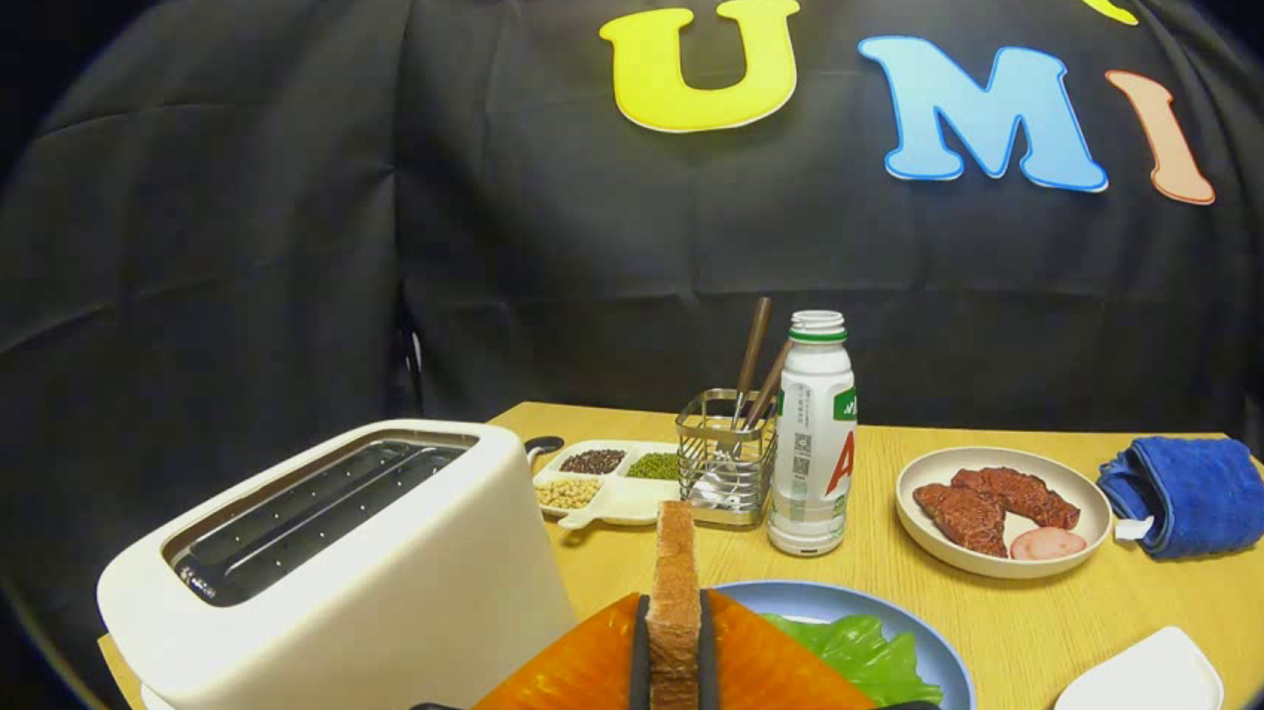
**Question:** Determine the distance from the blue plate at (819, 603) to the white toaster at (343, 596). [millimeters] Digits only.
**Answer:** 262

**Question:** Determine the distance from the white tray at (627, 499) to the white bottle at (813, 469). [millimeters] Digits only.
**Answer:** 179

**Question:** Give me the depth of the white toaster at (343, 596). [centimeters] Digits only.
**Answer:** 10.2

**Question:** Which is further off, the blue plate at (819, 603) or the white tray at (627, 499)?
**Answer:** white tray

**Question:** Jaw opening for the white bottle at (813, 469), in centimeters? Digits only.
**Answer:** 5.4

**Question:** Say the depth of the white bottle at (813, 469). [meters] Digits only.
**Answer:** 0.331

